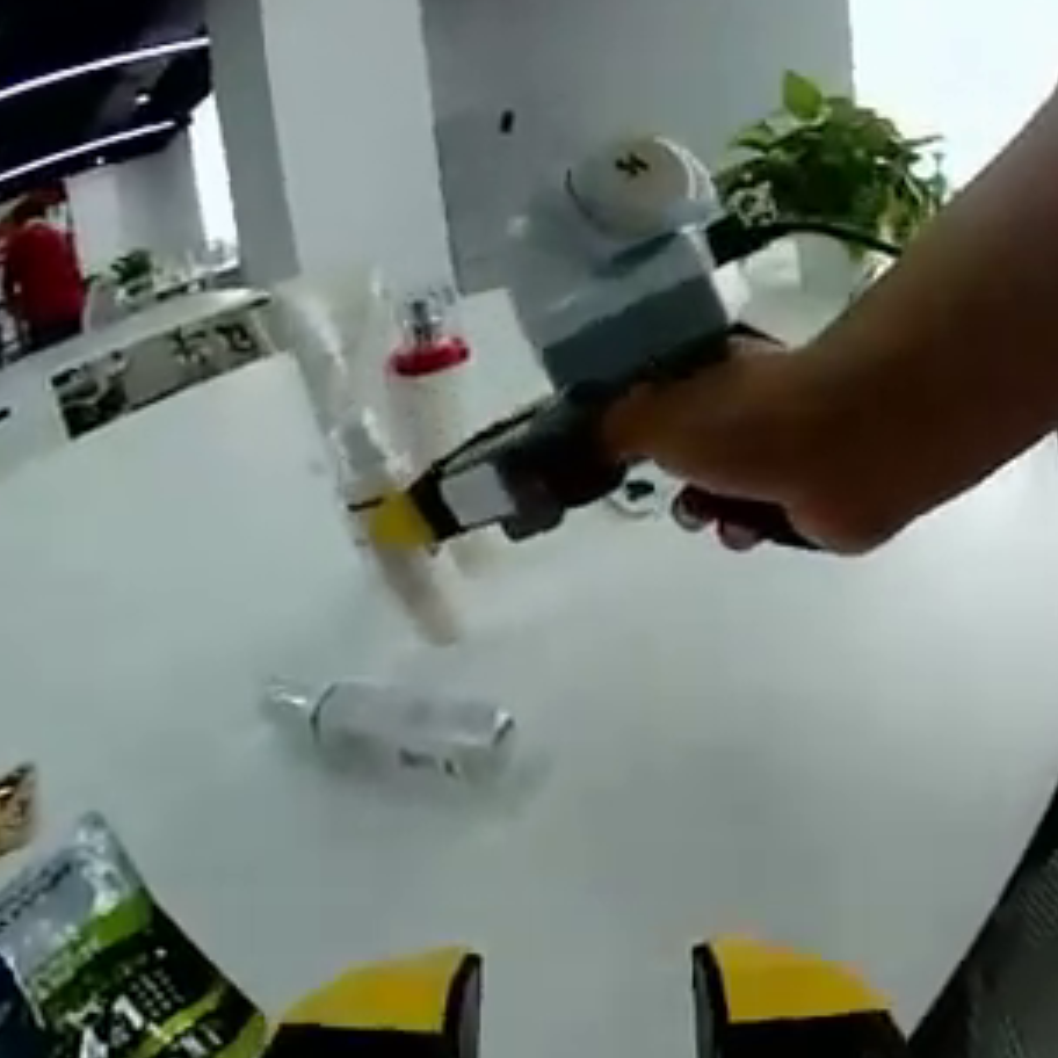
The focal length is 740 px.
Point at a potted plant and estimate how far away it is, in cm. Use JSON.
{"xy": [826, 161], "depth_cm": 92.6}
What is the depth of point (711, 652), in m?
0.34
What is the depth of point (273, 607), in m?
0.42
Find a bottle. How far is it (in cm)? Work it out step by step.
Pixel: (370, 725)
Edge pixels: (379, 770), (394, 688)
Apparent size = √((394 - 379)² + (770 - 688)²) = 83 px
Actual size ≈ 3.5 cm
Distance from the camera = focal length · actual size / apparent size = 740 · 3.5 / 83 = 31.2 cm
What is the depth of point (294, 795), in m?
0.29
